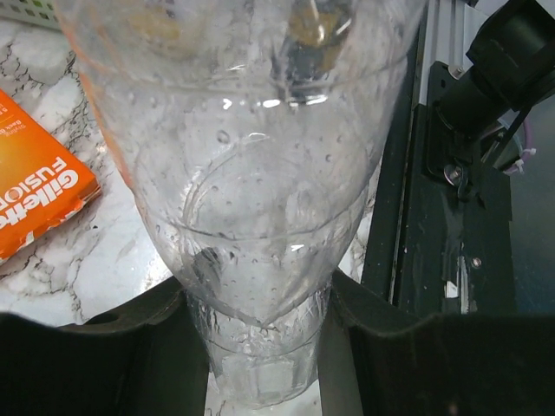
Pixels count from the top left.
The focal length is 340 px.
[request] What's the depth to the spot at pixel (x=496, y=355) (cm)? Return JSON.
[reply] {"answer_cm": 3.1}
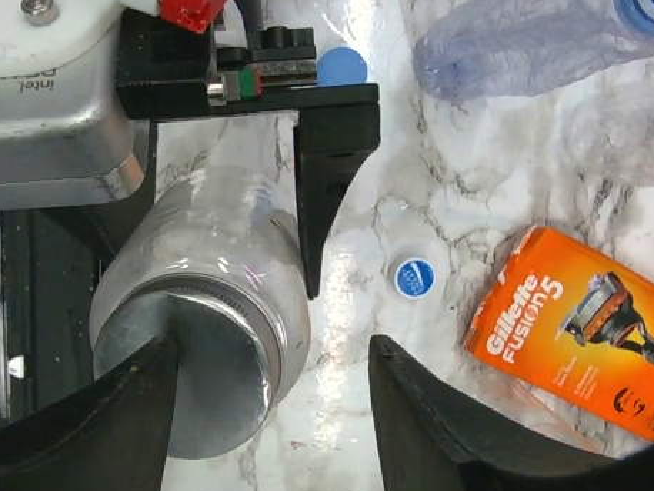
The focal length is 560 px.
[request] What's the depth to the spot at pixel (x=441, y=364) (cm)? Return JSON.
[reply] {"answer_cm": 40.6}
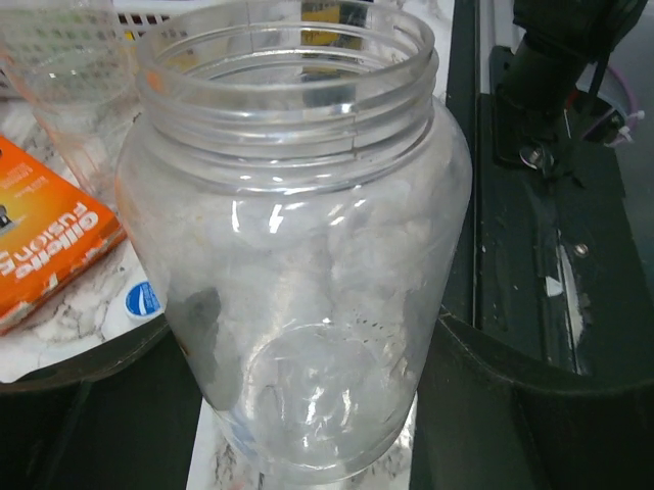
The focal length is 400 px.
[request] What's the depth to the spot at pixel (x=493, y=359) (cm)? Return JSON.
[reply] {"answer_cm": 8.4}
